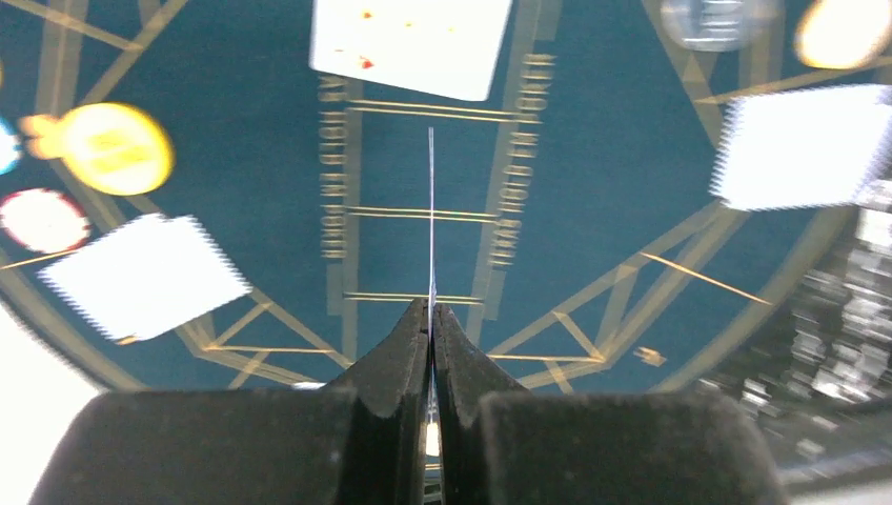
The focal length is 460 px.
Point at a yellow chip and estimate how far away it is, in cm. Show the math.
Pixel: (116, 152)
Opposite edges: (60, 149), (171, 149)
Size in pixels = 171 - 60 = 111 px
Real size ~ 5.9 cm
Distance = focal length * real size / size in pixels = 460 * 5.9 / 111 = 24.5 cm
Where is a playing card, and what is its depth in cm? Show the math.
Pixel: (413, 44)
Opposite edges: (310, 50), (499, 50)
Size in pixels = 499 - 310 = 189 px
Real size ~ 9.8 cm
Distance = focal length * real size / size in pixels = 460 * 9.8 / 189 = 23.9 cm
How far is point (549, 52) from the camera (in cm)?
24.2
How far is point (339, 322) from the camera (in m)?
0.319
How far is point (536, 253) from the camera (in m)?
0.302
